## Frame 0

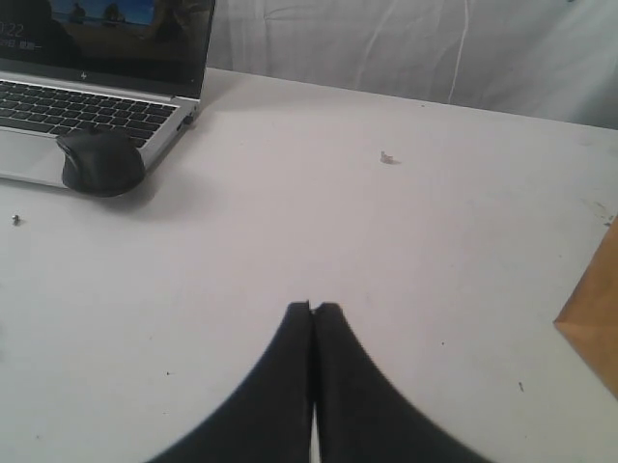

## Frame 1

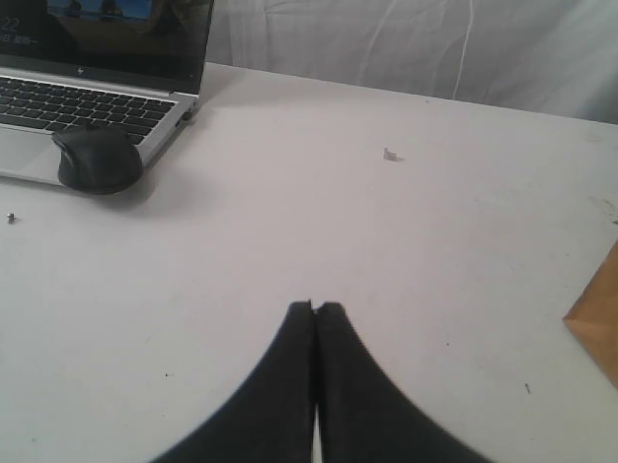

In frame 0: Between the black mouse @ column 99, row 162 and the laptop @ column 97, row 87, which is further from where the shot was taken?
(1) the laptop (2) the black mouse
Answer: 1
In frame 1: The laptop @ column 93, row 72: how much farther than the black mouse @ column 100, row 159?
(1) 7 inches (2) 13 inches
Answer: 1
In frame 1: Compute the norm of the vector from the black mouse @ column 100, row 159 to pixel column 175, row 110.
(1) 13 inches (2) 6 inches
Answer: 2
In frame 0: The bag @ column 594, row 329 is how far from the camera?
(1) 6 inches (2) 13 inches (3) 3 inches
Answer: 2
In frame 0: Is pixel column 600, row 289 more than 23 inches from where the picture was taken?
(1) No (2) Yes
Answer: 1
